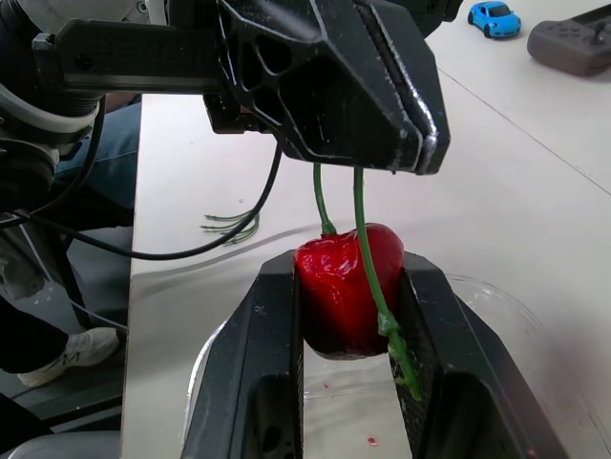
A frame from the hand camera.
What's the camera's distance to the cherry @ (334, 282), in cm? 7.2
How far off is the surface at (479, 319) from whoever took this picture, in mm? 65
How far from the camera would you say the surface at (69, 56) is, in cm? 9.8
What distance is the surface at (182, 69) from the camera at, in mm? 108
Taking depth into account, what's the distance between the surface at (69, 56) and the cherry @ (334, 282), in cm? 9.1
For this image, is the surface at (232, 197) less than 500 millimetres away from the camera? Yep
